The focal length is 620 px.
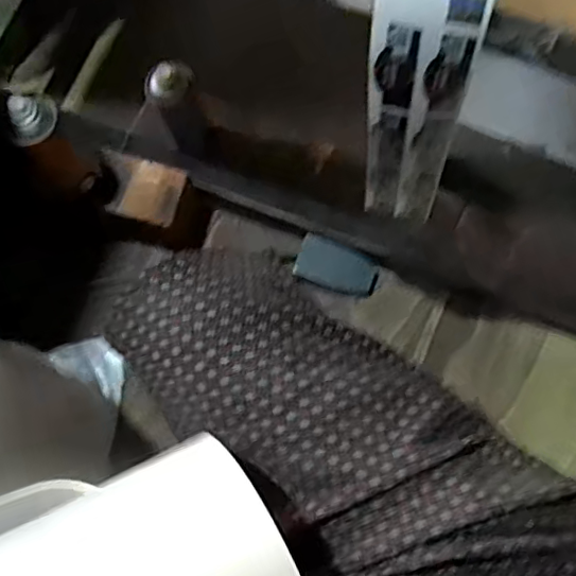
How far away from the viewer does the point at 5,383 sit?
625mm

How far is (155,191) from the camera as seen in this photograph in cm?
81.9

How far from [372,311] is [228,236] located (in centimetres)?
24.0

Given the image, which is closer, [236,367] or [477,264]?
[236,367]

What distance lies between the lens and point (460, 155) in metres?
0.915

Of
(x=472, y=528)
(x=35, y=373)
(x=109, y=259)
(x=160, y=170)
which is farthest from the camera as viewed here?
(x=109, y=259)

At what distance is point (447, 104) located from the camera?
462 millimetres

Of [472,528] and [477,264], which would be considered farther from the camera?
[477,264]

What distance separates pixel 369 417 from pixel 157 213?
50.2cm

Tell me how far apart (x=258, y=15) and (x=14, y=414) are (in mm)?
620

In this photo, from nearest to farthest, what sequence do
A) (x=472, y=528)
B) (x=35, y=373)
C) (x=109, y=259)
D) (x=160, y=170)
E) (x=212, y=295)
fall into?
(x=472, y=528) < (x=212, y=295) < (x=35, y=373) < (x=160, y=170) < (x=109, y=259)

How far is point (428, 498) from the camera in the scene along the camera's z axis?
380 millimetres

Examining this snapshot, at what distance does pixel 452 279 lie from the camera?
0.860 m

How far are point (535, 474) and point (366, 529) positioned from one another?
0.130 m

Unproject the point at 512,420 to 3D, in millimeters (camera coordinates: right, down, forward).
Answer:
(304, 180, 817)

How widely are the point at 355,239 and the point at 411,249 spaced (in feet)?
0.259

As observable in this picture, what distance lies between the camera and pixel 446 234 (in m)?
0.862

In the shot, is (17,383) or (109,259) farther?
(109,259)

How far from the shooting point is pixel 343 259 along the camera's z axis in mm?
874

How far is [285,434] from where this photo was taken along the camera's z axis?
39.9 centimetres

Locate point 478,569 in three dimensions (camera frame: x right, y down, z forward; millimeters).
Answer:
(119, 176, 374)

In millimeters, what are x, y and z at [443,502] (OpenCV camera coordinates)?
(98, 134, 378)

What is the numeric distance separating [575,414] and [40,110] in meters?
0.737
